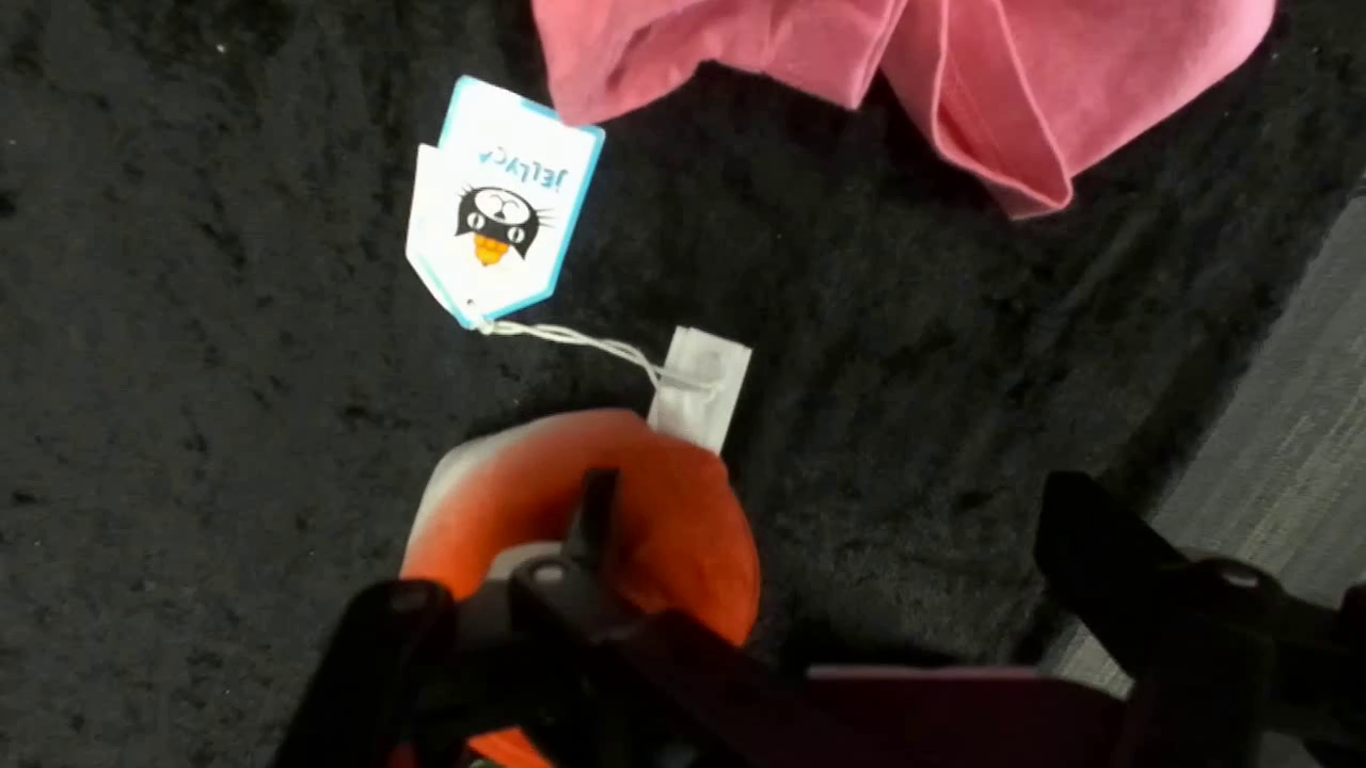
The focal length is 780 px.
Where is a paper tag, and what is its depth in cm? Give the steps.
Position in the image: (499, 185)
Opposite edges: (453, 315), (526, 100)
Apparent size = sqrt((526 - 453)^2 + (315 - 100)^2) = 227 px
Real size ≈ 5.4 cm
Distance = focal length * real size / apparent size = 780 * 5.4 / 227 = 18.6 cm
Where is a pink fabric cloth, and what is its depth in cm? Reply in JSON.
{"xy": [1036, 81], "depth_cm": 17.4}
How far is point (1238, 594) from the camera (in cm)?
11.0
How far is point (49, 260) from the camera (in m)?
0.178
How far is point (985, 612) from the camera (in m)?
0.253
